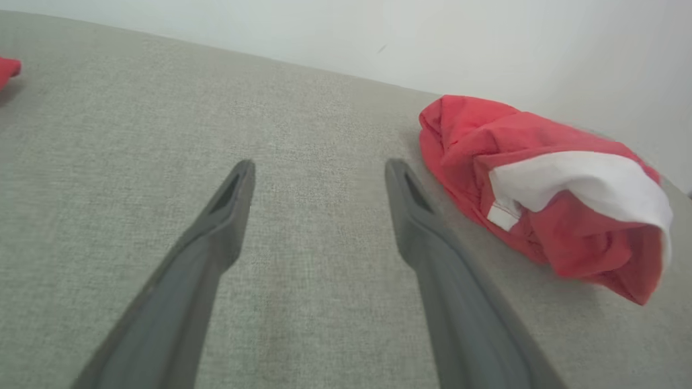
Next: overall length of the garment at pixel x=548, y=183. ~16.9 centimeters
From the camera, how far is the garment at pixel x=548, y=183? ~17.6 centimeters
